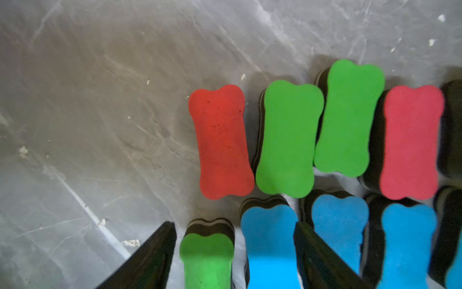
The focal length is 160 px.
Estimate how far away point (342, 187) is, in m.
0.13
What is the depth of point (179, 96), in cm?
12.8
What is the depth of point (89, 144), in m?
0.13
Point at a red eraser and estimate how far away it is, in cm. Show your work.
Pixel: (215, 107)
Opposite edges: (215, 91), (229, 194)
Size in the image = √((229 − 215)² + (194 − 91)²) = 104 px
Actual size ≈ 6.8 cm
Distance from the camera = focal length × actual size ÷ size in the image = 160 × 6.8 ÷ 104 = 10.5 cm
